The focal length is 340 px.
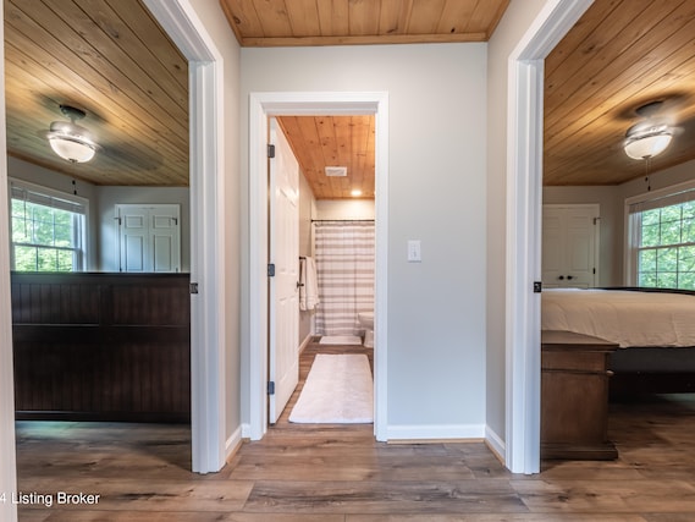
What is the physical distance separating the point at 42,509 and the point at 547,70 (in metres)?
3.40

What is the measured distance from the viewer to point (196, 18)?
1377 mm

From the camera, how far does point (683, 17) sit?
166 cm

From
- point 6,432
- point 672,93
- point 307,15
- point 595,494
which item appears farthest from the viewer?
point 672,93

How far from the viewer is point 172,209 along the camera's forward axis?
464cm

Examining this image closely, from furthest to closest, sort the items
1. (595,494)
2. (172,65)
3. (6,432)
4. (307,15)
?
(172,65), (307,15), (595,494), (6,432)

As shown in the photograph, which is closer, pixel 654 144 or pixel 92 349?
pixel 92 349

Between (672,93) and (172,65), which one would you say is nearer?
(172,65)

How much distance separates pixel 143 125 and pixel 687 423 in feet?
14.3

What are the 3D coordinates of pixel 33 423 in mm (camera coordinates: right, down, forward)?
(-1899, 983, 2077)

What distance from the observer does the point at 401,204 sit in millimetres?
1847

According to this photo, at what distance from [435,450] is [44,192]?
4692 mm

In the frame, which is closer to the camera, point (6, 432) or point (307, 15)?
point (6, 432)

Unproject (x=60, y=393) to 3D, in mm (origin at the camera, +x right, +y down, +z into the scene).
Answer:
(-1677, 771, 2004)

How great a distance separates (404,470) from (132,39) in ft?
8.25

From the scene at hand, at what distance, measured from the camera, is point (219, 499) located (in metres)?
1.38

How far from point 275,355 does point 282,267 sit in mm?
576

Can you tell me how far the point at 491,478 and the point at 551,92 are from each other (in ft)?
8.12

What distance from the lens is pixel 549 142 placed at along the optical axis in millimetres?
3332

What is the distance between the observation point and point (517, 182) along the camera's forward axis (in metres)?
1.50

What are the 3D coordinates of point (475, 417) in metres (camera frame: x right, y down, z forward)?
(0.70, 0.85, 1.83)

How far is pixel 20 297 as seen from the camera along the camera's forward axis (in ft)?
6.48

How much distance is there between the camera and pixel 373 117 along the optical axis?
2.48m
